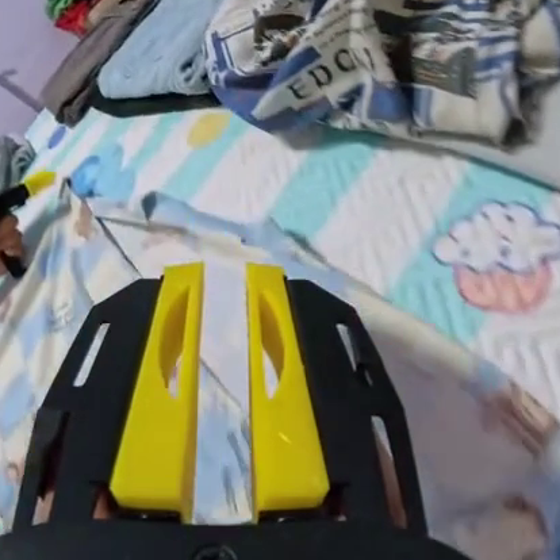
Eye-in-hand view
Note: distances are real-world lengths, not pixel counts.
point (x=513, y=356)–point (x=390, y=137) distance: 0.187 meters
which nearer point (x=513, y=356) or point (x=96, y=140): point (x=513, y=356)
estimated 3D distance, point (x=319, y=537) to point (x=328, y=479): 0.015 meters
